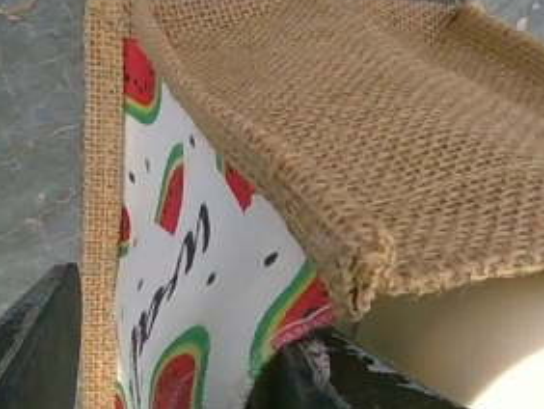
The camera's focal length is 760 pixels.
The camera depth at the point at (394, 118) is 0.149 meters.
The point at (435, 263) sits 0.103 meters from the camera.
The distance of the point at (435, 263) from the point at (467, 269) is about 0.004 meters.
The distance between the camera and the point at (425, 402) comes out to 0.087 meters.
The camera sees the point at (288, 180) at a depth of 0.116 meters.
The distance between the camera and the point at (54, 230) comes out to 0.243 meters.
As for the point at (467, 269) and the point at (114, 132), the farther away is the point at (114, 132).
